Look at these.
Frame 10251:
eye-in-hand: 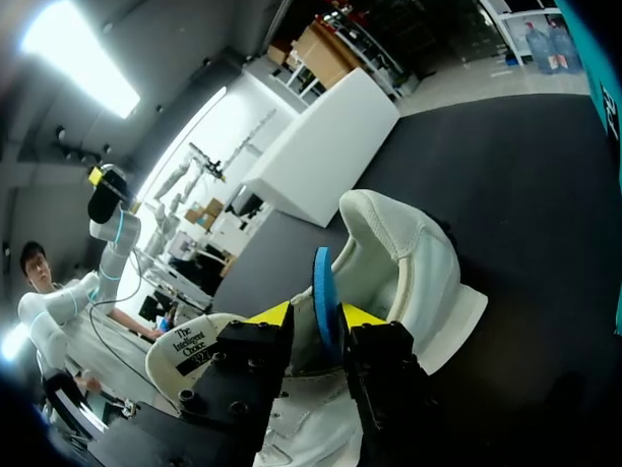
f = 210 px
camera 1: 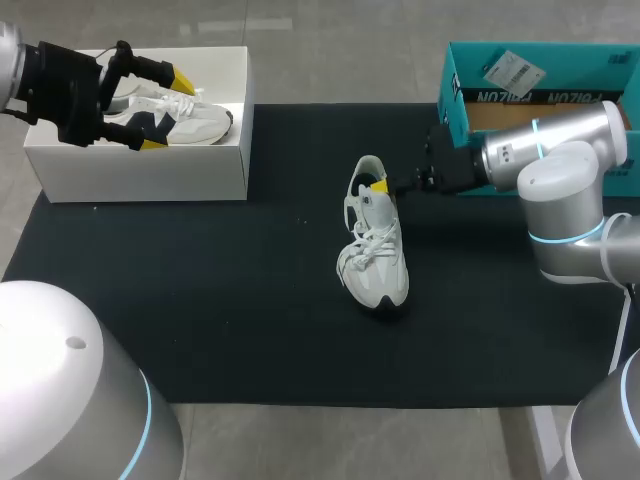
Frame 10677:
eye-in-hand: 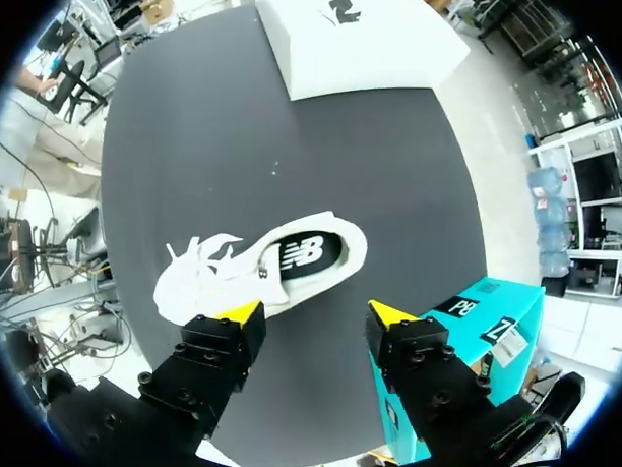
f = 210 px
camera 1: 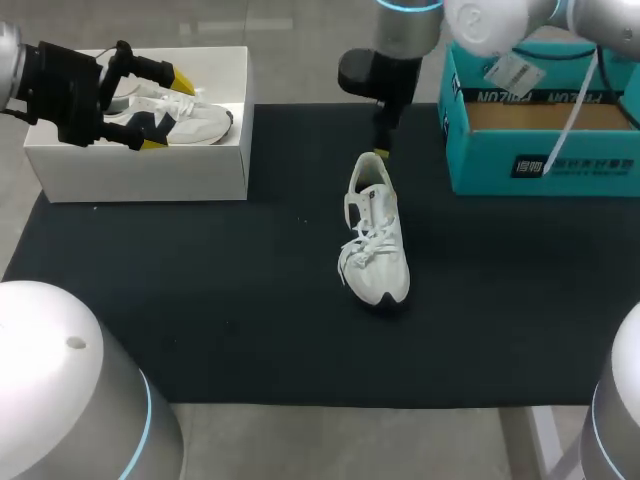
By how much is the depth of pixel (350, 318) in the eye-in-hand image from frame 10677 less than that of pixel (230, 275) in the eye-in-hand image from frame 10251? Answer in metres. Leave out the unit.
0.364
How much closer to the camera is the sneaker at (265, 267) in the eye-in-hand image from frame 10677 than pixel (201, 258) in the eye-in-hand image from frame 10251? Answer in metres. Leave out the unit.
3.809
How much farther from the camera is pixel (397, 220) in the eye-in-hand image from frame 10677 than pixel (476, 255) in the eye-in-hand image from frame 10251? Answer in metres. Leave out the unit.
0.171
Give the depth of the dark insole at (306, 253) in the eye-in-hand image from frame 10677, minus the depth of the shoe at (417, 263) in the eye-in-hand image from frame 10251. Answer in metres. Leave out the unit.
0.147
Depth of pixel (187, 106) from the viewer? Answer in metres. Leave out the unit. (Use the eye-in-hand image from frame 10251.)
3.525
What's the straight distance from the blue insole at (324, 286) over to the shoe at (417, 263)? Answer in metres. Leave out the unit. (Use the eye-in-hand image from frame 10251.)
0.048
